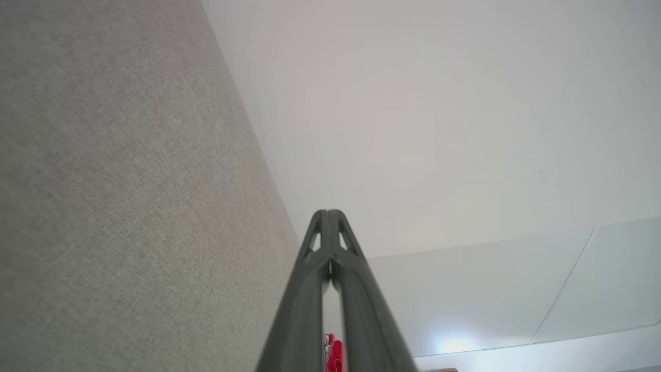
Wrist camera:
**Question:** Figure out whether pixel (x=313, y=204) or pixel (x=161, y=67) is nearer the camera.
**Answer:** pixel (x=161, y=67)

**Question:** Is pixel (x=247, y=50) farther from the camera than pixel (x=415, y=187)?
**Answer:** No.

**Question:** does the camera sit more than 0.79 m from pixel (x=351, y=82)
**Answer:** No.

**Question:** Range to pixel (x=424, y=201) in metres? Leave out the unit.
**Answer:** 0.62

**Question:** What's the camera depth reading for pixel (x=481, y=108) in metres? Leave out the unit.
**Answer:** 0.47

**Question:** Can you measure pixel (x=351, y=82) to pixel (x=313, y=204) in metres? Leave out the unit.
**Answer:** 0.33

**Question:** what's the real distance pixel (x=481, y=108) to pixel (x=161, y=67)
(in metres) Leave out the unit.
**Answer:** 0.51

